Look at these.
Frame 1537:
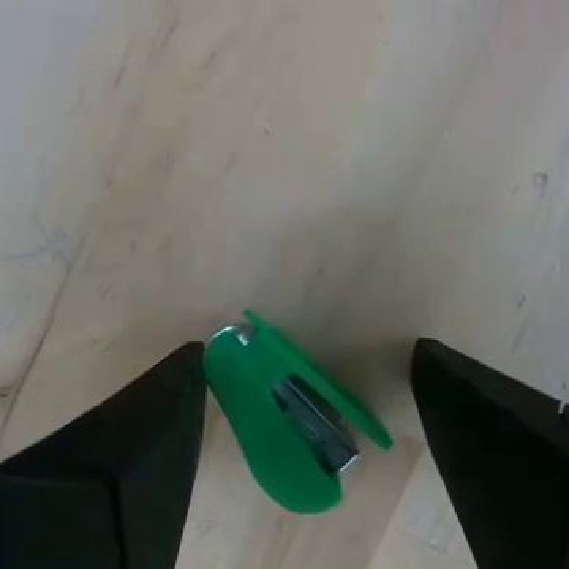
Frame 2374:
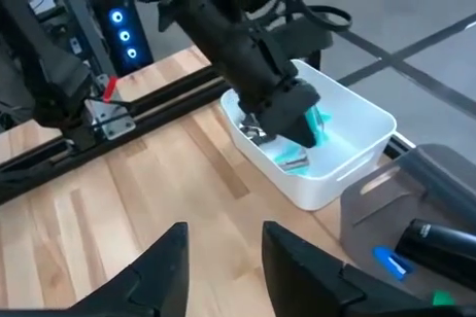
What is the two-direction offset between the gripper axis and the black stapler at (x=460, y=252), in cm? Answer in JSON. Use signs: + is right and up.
{"right_cm": 24.1, "up_cm": -11.9}
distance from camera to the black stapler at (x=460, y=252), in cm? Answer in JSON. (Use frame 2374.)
{"estimate_cm": 32.2}
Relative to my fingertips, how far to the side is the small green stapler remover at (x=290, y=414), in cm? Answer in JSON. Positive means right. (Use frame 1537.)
{"right_cm": -0.8}
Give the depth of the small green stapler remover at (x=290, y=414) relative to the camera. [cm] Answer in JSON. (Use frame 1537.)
{"estimate_cm": 9.6}
